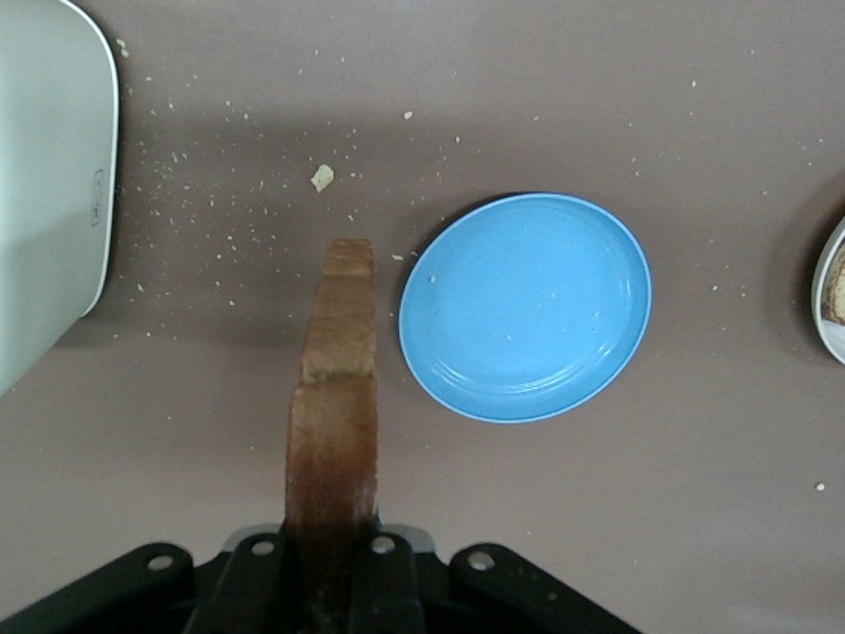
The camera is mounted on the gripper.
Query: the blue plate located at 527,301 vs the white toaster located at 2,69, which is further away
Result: The blue plate
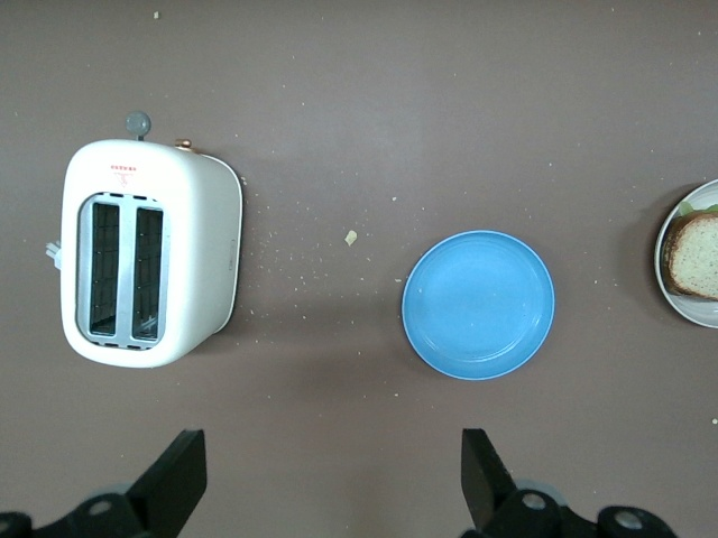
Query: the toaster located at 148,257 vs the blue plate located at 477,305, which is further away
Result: The blue plate
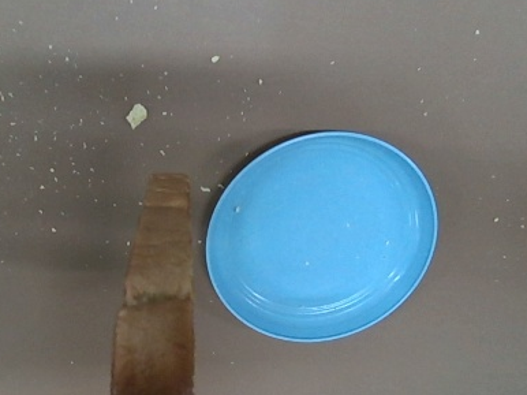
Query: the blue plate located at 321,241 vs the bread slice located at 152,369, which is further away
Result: The blue plate
